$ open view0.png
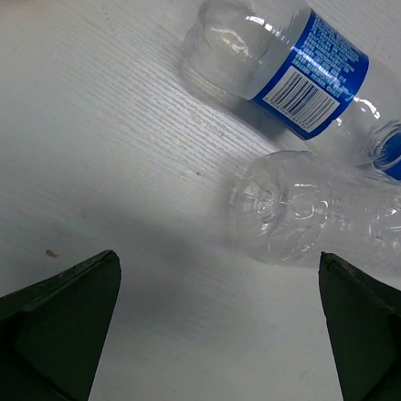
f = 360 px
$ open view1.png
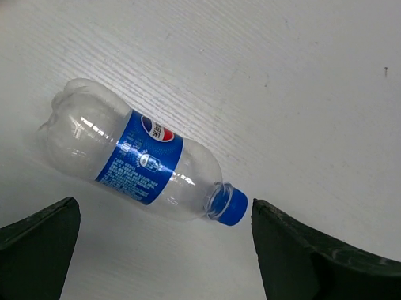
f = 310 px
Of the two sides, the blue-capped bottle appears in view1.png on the left.
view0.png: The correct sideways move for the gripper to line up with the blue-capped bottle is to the right.
